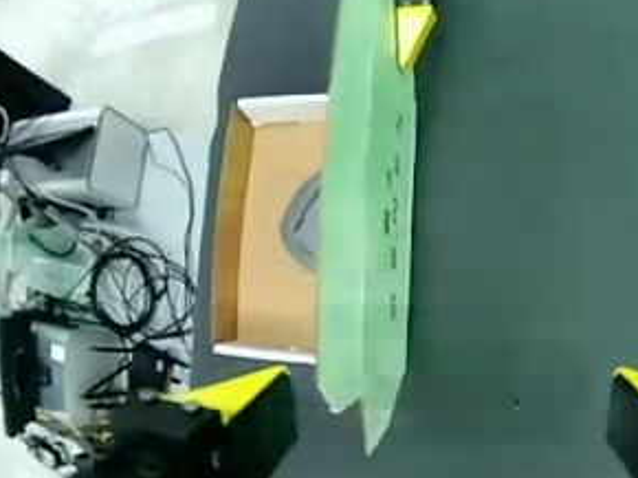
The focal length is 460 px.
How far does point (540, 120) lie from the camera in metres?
0.34

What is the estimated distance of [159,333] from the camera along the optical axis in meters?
1.14

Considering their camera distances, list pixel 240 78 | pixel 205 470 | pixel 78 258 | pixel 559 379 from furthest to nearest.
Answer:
pixel 78 258
pixel 240 78
pixel 559 379
pixel 205 470

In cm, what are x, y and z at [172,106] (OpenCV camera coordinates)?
(-47.6, -39.2, 135.9)

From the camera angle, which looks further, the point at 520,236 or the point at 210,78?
the point at 210,78

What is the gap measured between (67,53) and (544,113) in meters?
1.91

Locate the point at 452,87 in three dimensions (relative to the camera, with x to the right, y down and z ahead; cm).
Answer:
(11.1, -13.0, 36.8)

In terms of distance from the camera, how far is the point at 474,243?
34.4cm

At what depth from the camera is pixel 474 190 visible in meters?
0.35

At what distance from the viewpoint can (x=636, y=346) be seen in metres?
0.30

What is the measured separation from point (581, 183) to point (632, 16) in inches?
7.57

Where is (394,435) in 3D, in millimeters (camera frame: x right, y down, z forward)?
(52, 156, 340)

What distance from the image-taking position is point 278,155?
395 millimetres

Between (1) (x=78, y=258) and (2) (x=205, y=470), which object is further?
(1) (x=78, y=258)

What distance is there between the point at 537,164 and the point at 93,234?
117.4cm

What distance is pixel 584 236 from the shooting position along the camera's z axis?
32.0 cm

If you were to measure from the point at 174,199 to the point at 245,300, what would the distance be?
0.89 meters

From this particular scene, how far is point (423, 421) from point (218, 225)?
0.22 metres

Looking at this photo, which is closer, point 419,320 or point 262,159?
point 419,320

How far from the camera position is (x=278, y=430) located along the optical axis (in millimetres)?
101

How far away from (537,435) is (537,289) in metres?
0.12

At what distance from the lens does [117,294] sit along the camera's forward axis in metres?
1.18

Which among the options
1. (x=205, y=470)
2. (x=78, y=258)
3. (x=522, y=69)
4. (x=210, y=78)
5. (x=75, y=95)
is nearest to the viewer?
(x=205, y=470)
